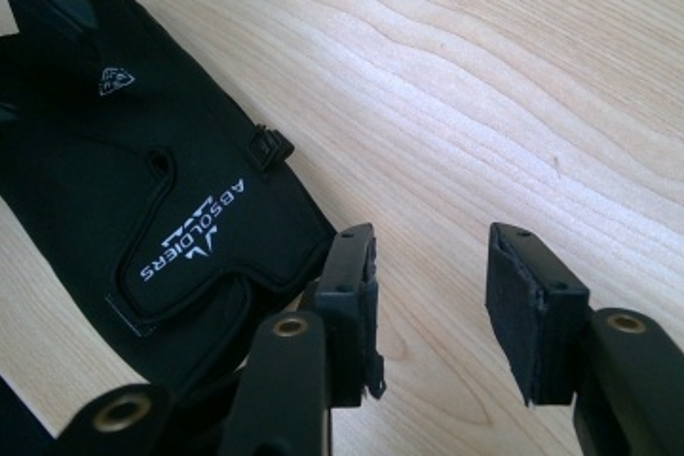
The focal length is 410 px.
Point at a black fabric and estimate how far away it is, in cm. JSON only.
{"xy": [173, 223], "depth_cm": 15.3}
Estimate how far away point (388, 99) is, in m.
0.190
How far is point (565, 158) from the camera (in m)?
0.176
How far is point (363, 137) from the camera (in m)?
0.187
